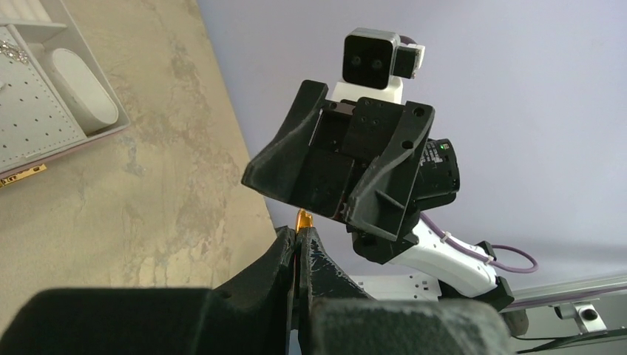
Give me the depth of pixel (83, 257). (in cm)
32.7

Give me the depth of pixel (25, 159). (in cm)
22.5

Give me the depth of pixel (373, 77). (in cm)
26.8

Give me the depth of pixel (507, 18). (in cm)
63.3

